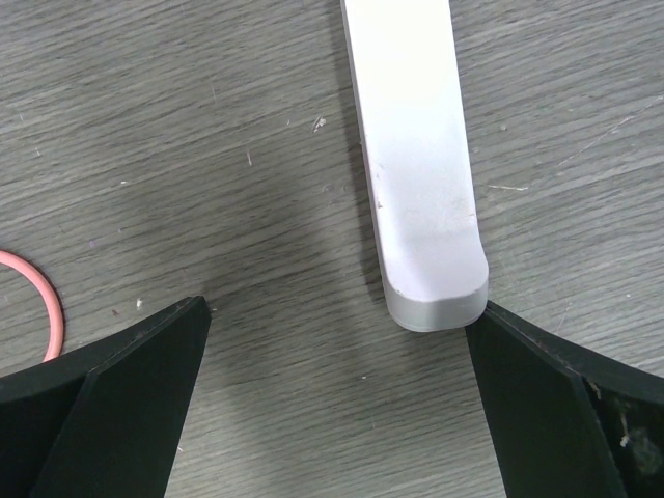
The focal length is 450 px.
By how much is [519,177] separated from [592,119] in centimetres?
3.0

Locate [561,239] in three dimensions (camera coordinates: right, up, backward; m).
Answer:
(0.076, 0.003, -0.147)

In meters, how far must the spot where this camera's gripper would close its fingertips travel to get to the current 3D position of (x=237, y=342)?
0.035

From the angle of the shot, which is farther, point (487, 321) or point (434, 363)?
point (434, 363)

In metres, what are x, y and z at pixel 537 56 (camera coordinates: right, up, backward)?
(0.066, 0.062, -0.143)

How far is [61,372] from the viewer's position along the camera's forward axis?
0.275 ft

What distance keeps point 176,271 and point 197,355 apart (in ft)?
0.099

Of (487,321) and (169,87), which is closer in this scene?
(487,321)

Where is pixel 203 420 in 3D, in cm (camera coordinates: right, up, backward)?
(-4.5, -6.0, -15.7)

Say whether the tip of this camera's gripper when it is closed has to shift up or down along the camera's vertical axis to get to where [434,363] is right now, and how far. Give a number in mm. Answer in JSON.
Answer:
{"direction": "down", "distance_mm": 19}

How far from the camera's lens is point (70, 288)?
155 millimetres

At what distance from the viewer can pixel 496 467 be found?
15.3 cm

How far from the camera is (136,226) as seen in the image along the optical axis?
153 millimetres

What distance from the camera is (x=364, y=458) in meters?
0.155

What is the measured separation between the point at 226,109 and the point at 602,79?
122mm

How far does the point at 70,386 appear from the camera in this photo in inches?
3.04

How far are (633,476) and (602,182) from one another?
10.8 centimetres

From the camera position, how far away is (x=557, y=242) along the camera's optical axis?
147 millimetres

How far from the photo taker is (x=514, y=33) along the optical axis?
0.467 ft

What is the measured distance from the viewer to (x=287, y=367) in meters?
0.154

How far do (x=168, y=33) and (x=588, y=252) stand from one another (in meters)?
0.156

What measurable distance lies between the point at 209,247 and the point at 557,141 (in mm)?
120

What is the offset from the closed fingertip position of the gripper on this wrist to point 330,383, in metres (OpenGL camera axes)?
(-0.001, -0.026, -0.004)

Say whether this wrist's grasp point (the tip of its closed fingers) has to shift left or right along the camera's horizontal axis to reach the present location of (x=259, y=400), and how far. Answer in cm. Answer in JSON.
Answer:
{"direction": "left", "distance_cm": 2.5}
